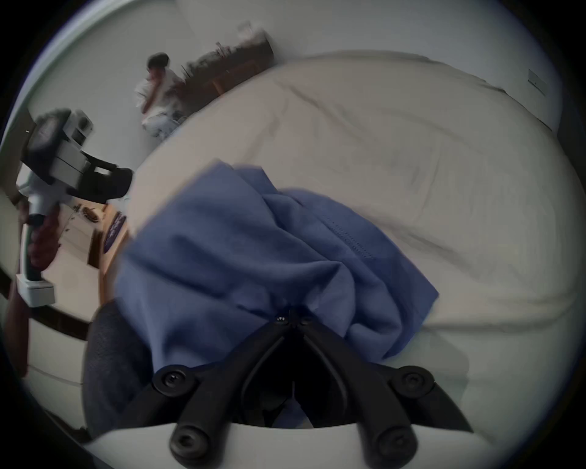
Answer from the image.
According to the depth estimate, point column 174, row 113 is 112.0 centimeters from the camera.
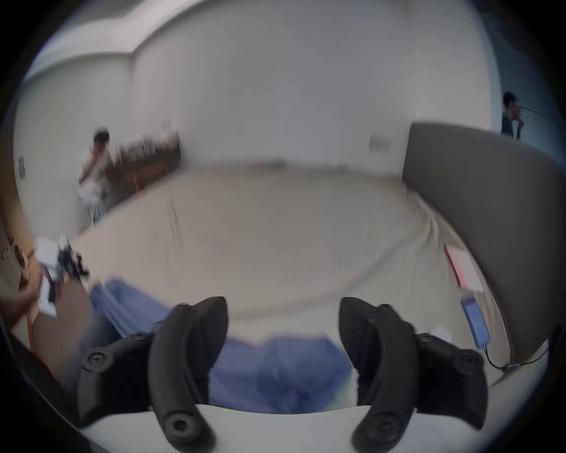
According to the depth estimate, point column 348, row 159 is 124.7 centimeters from the camera.
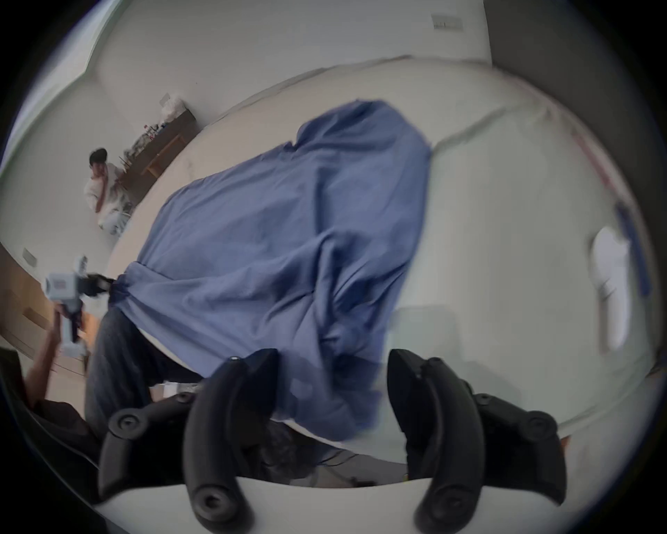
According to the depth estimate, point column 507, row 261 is 12.8 centimeters from the camera.
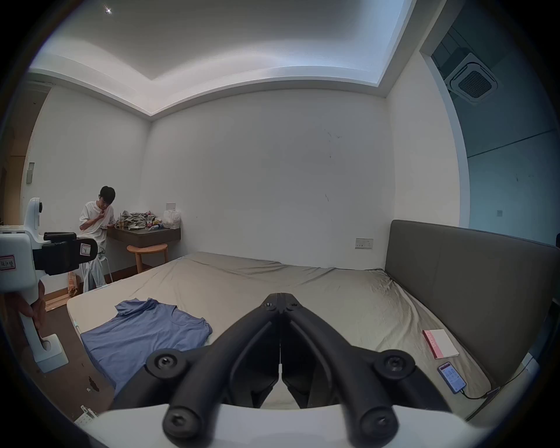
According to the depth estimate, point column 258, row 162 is 154.6 centimeters from the camera.
